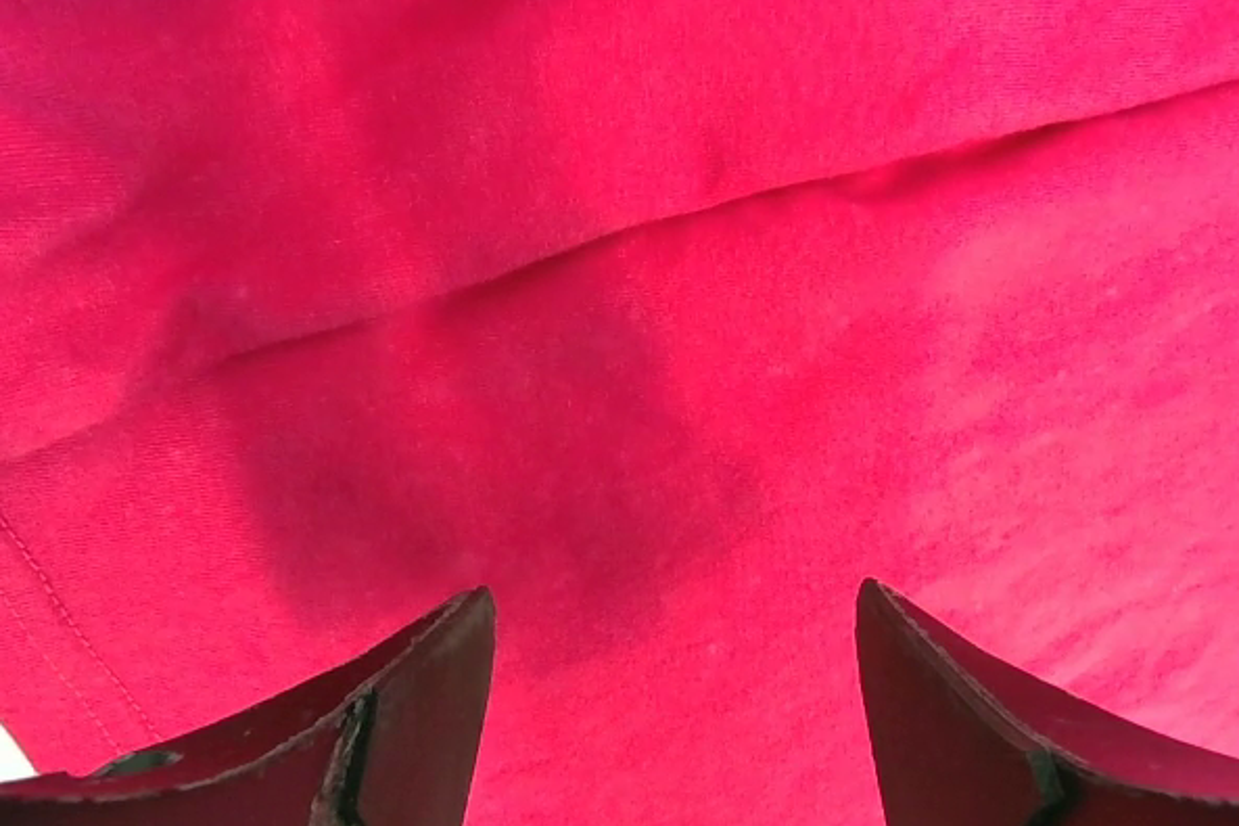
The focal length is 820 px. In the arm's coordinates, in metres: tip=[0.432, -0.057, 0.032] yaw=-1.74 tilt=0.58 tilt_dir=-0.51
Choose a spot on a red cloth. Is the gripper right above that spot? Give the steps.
Red cloth: at (661, 320)
Where the gripper would land: (653, 566)
Gap right in the image ~ 0.002 m
Gap up in the image ~ 0.049 m
Image right, in the arm's axes = (cos(yaw), sin(yaw)) = (cos(-1.74), sin(-1.74)) = (-0.168, -0.986)
Image up, in the arm's axes = (-sin(yaw), cos(yaw)) = (0.986, -0.168)
Move = gap right * image right + gap up * image up = 0.002 * (-0.168, -0.986) + 0.049 * (0.986, -0.168) = (0.048, -0.010) m
Target = tip + move = (0.432, -0.057) + (0.048, -0.010) = (0.480, -0.067) m
Distance to move = sqrt(0.048**2 + (-0.010)**2) = 0.049 m
Lined up (within 0.02 m)? 0.049 >= 0.02, so no
